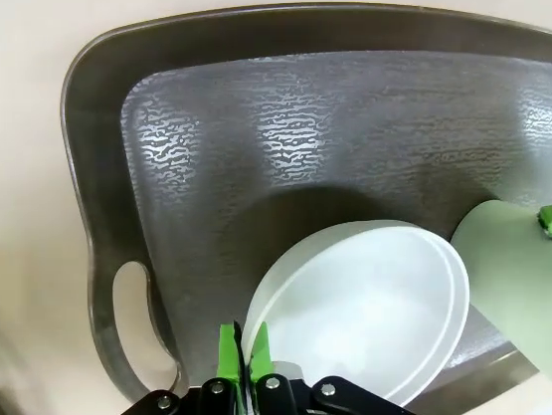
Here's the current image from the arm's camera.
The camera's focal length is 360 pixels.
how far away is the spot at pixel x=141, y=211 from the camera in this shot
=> 16.5 centimeters
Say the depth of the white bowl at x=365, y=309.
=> 16.4 centimeters
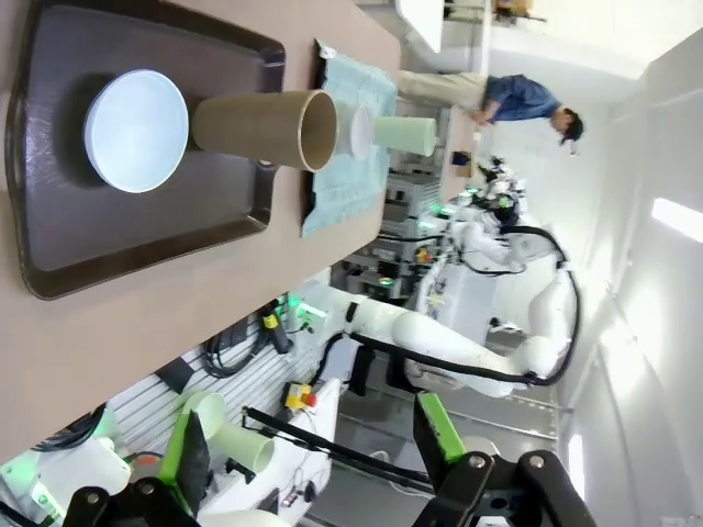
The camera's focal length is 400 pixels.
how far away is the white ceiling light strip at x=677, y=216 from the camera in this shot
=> 234.6 centimeters
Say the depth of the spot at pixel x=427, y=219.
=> 262.3 centimeters
